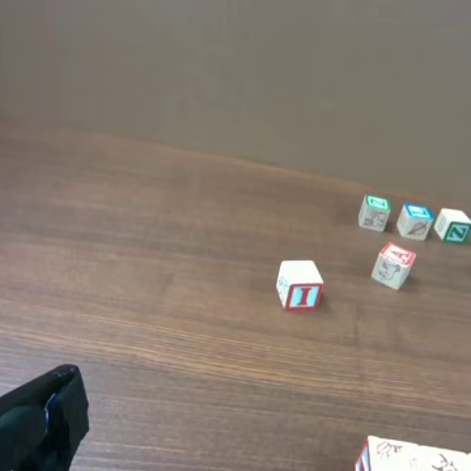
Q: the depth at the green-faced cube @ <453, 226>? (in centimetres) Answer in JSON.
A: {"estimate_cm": 51.2}
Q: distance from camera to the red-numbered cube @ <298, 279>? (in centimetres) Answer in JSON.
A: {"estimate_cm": 35.2}
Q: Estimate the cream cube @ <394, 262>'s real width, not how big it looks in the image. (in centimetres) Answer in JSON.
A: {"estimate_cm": 3.4}
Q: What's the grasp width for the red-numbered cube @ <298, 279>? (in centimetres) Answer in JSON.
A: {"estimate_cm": 4.0}
